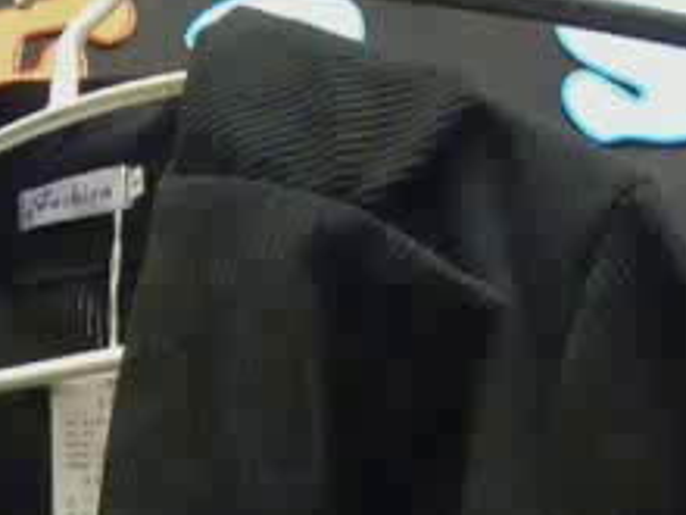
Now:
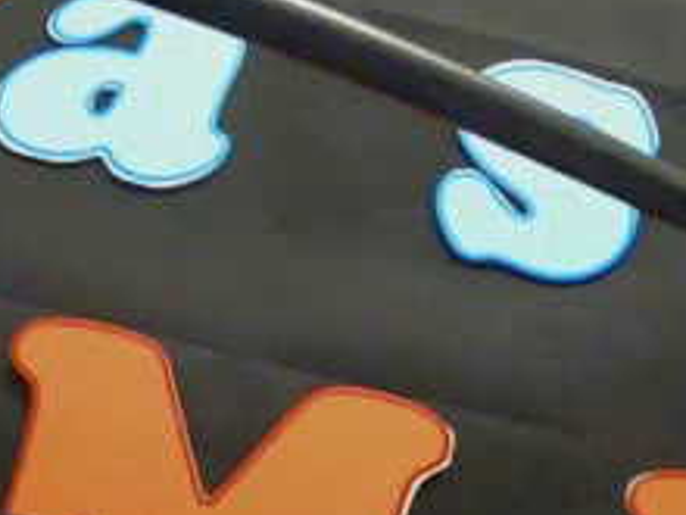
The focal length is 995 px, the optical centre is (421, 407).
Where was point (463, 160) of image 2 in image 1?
[573, 64]
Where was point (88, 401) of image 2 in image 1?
hidden
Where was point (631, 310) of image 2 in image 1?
out of view
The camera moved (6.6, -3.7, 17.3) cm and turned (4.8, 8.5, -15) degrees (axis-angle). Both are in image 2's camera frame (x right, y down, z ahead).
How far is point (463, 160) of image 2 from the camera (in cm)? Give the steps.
Same point in image 1: (573, 64)
Lens distortion: too large to triangulate
Estimated depth ≈ 88.5 cm
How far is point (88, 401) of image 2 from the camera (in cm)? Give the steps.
Same point in image 1: hidden, so can't triangulate
Estimated depth ≈ 82.4 cm
